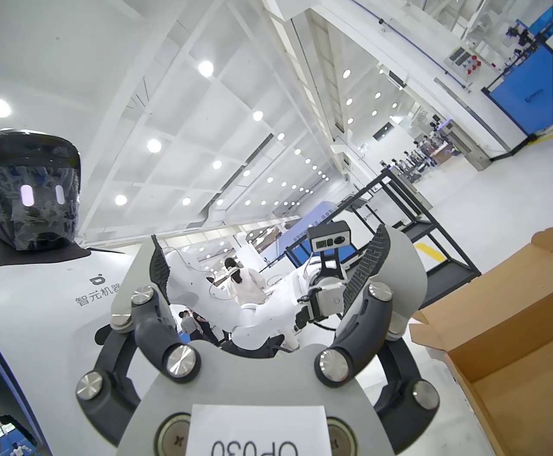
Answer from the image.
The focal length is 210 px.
point (x=379, y=303) compared to point (x=253, y=80), nearer ... point (x=379, y=303)
farther from camera (point (x=52, y=276) vs point (x=51, y=96)) ... point (x=51, y=96)
farthest of point (x=158, y=151) and point (x=131, y=69) ... point (x=158, y=151)
point (x=249, y=102) depth (from camera) ... 3.85 meters
